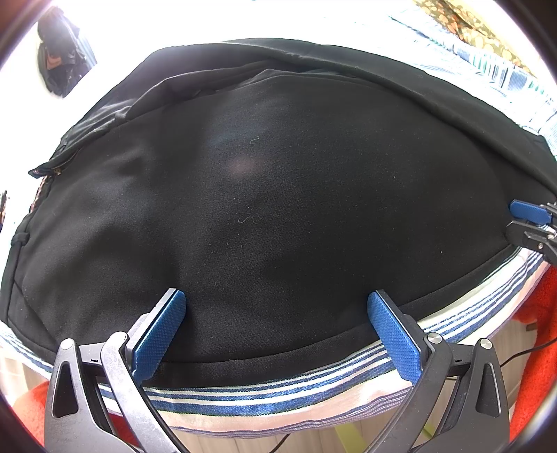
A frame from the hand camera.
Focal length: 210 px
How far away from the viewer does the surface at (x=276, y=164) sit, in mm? about 102 mm
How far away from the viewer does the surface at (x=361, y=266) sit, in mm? about 90 mm
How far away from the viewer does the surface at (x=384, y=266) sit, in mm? about 90 mm
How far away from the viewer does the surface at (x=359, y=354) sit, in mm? about 78 mm
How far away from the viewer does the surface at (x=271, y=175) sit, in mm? about 101 mm
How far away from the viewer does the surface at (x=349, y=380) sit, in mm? about 72 mm
